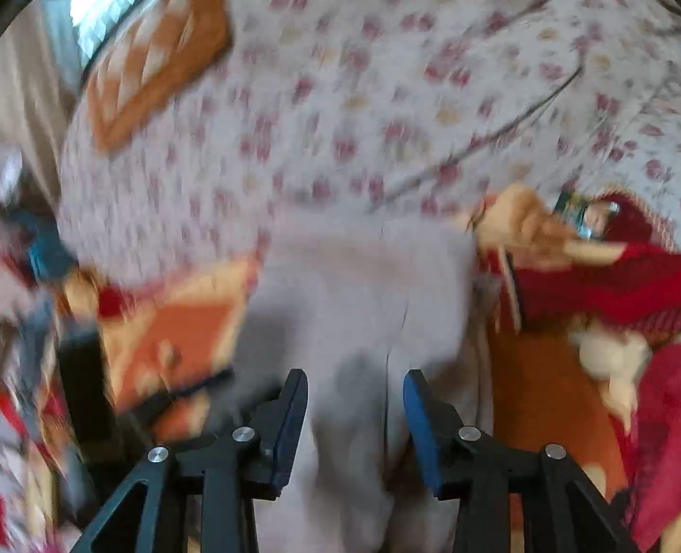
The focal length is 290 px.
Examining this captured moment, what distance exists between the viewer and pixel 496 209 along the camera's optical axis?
0.245 metres

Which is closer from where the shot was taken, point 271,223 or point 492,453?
point 492,453

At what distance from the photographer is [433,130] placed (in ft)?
0.907

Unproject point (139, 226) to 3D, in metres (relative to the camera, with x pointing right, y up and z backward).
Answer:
(-0.411, 0.111, -0.497)

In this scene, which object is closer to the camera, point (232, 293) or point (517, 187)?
point (517, 187)

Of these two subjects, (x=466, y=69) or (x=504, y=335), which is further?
(x=466, y=69)

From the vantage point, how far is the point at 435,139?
0.278m

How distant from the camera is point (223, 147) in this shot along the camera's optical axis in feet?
1.223

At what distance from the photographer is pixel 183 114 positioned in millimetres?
367

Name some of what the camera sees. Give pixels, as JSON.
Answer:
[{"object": "orange checked cushion", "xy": [152, 66]}, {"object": "garment", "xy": [367, 299]}]

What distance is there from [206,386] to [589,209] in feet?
1.281

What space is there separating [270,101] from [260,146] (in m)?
0.063

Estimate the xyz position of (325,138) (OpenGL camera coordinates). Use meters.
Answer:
(-0.018, 0.164, -0.321)

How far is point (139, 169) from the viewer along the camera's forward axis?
1.472 feet

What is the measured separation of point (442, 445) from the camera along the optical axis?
0.225 feet

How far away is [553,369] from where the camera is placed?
0.528 ft

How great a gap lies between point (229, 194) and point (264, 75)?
6.96 inches

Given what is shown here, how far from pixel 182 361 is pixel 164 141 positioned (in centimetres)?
36.2
